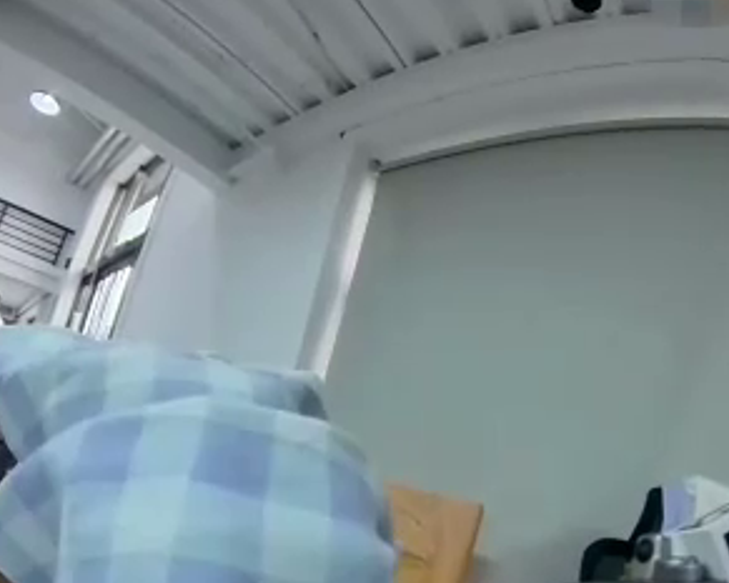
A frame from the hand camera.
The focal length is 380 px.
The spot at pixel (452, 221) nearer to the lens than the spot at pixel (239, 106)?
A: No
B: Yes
B
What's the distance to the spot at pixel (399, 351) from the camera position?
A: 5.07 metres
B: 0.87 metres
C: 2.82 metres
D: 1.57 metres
D
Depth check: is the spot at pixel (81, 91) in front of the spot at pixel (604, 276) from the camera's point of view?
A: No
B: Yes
A
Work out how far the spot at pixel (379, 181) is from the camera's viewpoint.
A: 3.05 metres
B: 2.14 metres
B
